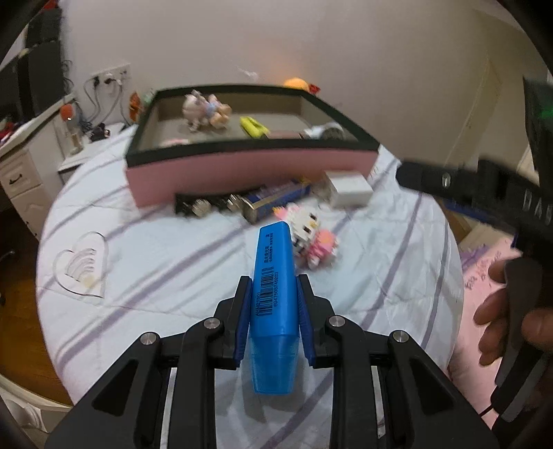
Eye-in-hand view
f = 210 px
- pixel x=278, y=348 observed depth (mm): 85
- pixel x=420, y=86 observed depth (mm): 1217
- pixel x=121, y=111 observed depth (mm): 840
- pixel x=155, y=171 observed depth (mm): 161
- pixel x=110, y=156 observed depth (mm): 224
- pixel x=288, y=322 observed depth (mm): 92
